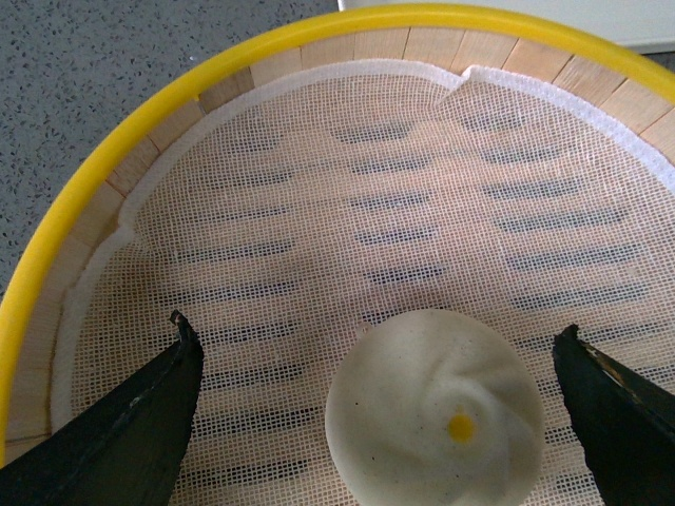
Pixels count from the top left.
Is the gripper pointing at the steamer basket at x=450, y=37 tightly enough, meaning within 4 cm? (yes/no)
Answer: No
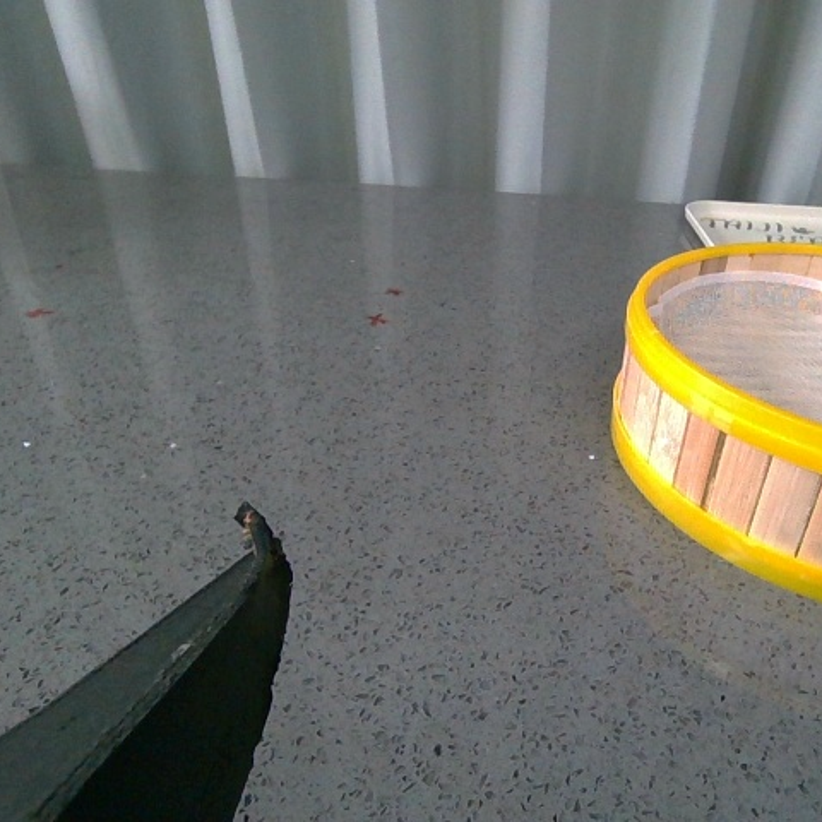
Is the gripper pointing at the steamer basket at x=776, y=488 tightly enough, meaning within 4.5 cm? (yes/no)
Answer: No
